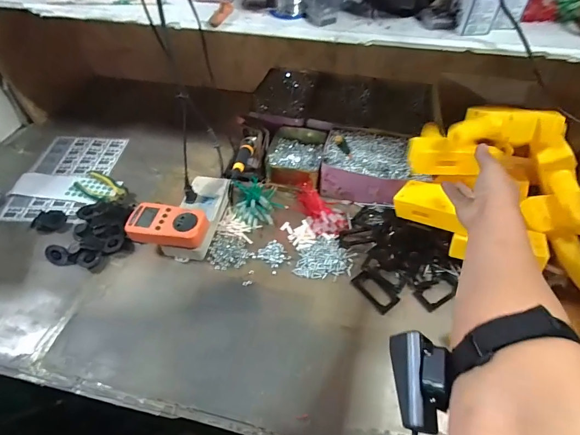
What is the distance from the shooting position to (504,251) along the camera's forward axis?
0.313 metres

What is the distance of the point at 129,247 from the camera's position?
0.623 meters

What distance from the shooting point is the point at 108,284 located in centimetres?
57.8

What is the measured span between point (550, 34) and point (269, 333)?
0.609 meters

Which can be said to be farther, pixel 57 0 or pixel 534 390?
pixel 57 0

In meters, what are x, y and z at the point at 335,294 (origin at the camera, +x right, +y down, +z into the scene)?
(0.075, 0.126, 0.565)

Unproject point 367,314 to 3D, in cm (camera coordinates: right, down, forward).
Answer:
(12.1, 15.2, 54.5)

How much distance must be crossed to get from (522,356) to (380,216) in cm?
44.3

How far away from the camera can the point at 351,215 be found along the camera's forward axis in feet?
2.226

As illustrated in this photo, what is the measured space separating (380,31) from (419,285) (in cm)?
40.2

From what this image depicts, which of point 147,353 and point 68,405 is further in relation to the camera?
point 68,405

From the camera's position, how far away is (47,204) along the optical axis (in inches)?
27.28

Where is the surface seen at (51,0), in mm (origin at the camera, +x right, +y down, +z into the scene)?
(-395, -359, 573)

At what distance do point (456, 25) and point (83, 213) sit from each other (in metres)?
0.717

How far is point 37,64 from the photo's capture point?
81.1cm

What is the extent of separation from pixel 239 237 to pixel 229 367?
225 mm

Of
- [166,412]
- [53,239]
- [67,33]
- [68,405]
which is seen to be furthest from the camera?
[68,405]

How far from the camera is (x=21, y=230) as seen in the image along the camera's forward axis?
2.146 ft

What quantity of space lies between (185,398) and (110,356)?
5.25 inches

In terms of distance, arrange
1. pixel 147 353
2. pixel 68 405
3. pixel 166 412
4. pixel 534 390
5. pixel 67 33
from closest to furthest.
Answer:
pixel 534 390 → pixel 166 412 → pixel 147 353 → pixel 67 33 → pixel 68 405

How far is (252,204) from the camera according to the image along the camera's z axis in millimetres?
669

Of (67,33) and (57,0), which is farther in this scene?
(67,33)

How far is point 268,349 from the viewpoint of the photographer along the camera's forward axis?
0.508 meters
